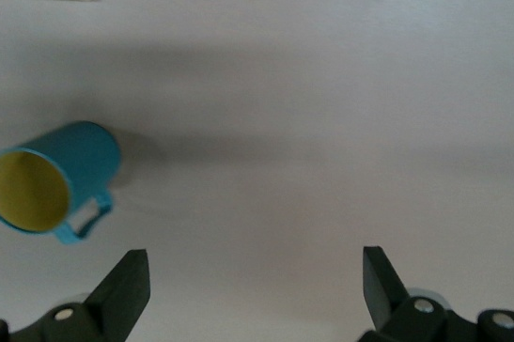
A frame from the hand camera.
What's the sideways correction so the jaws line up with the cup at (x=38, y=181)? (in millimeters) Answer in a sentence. Measured sideways from the fingers, the position of the cup at (x=38, y=181) is 226 mm to the left.
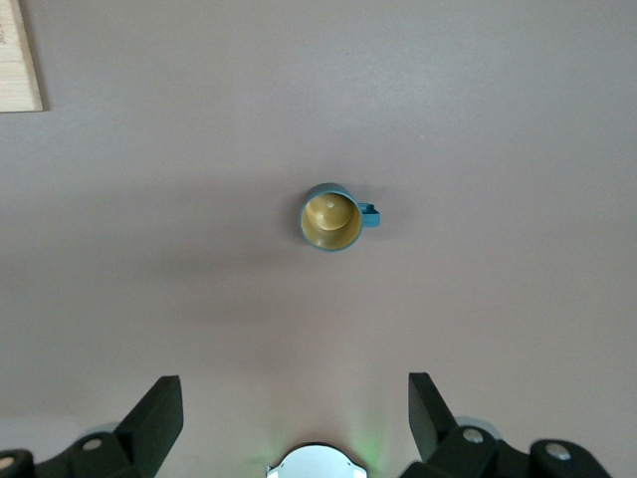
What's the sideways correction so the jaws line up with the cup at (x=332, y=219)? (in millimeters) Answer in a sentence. Measured sideways from the fingers, the position of the cup at (x=332, y=219) is 33 mm to the right.
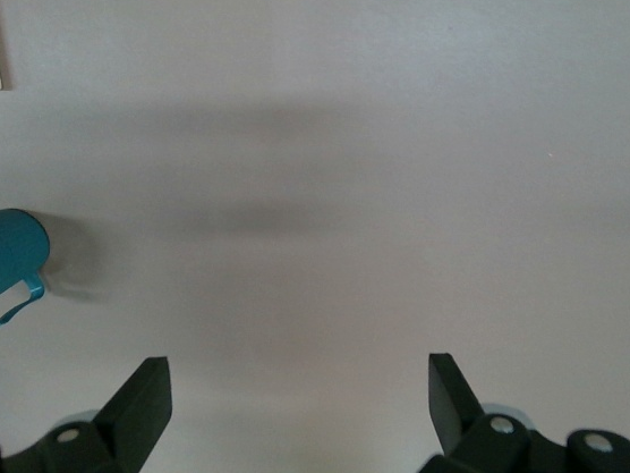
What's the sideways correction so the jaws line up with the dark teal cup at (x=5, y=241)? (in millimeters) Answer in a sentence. Measured sideways from the fingers, the position of the dark teal cup at (x=5, y=241) is 310 mm to the left.
